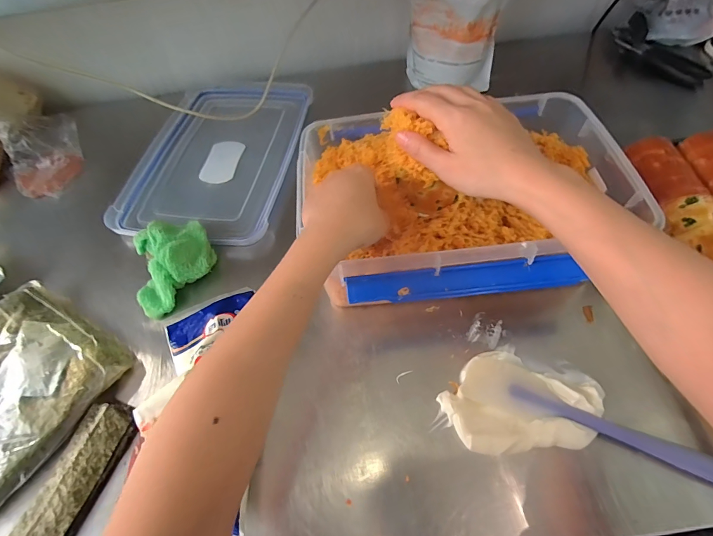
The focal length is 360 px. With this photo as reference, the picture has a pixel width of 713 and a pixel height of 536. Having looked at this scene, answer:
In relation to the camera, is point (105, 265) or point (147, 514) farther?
point (105, 265)

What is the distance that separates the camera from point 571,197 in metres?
0.261

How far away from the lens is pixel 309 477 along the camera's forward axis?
347 mm

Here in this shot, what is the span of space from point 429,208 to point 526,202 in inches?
4.65

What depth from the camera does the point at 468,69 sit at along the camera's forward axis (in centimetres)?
62.4

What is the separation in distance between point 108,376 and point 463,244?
42.0cm

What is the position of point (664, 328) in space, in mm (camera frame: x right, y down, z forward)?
(203, 40, 234)

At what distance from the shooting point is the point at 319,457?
355 mm

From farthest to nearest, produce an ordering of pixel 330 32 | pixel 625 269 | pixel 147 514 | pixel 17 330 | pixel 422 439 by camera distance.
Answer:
pixel 330 32, pixel 17 330, pixel 422 439, pixel 625 269, pixel 147 514

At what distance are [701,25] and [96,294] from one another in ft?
3.703

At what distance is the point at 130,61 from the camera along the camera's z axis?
0.691m

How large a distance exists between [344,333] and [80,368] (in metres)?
0.300

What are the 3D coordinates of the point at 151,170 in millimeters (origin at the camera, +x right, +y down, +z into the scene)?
(-345, -163, 597)

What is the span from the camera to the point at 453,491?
33.7cm

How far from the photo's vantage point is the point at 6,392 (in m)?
0.386

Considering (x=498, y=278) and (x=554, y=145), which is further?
(x=554, y=145)

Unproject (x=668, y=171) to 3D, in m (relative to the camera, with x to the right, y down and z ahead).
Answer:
(0.369, -0.113, 0.420)

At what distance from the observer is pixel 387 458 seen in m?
0.353

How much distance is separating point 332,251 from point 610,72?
820 millimetres

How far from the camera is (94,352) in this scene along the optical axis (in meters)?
0.412

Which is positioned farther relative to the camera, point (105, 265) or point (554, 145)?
point (105, 265)

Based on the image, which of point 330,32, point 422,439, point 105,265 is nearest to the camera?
point 422,439

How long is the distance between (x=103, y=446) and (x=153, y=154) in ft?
1.521
